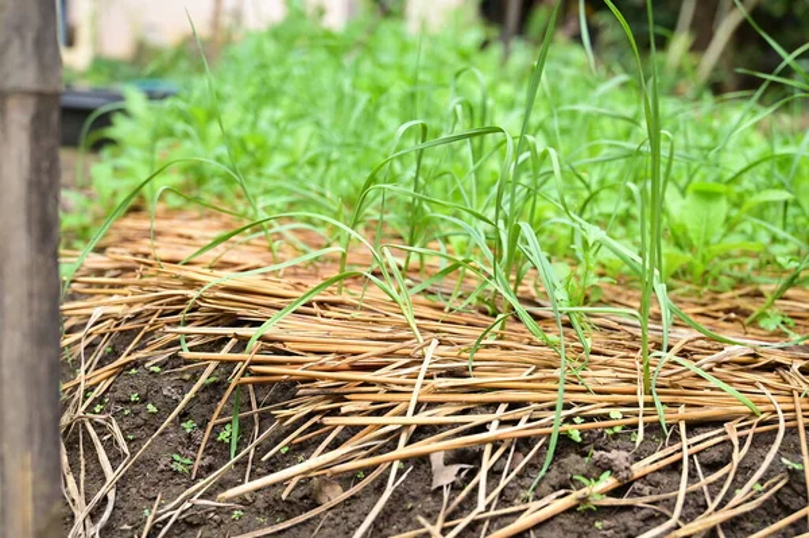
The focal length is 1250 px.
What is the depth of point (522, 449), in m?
1.392
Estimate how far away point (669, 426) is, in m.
1.407
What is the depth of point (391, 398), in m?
1.415
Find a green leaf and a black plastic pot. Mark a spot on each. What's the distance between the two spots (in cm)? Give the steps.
Green leaf: at (704, 212), depth ≈ 168.8 cm
Black plastic pot: at (92, 104), depth ≈ 310.4 cm
Difference in the image plane ≈ 122.7 cm
Depth difference = 310.4 - 168.8 = 141.6 cm
Straight-line distance = sqrt(difference in the image plane^2 + depth difference^2) = sqrt(122.7^2 + 141.6^2) = 187.4 cm
